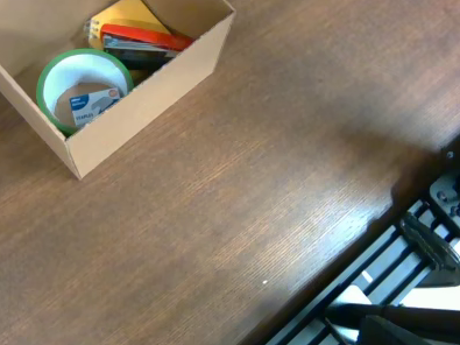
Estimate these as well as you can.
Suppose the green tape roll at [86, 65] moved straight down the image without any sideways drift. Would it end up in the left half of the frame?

Yes

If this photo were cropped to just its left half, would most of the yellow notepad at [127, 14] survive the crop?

Yes

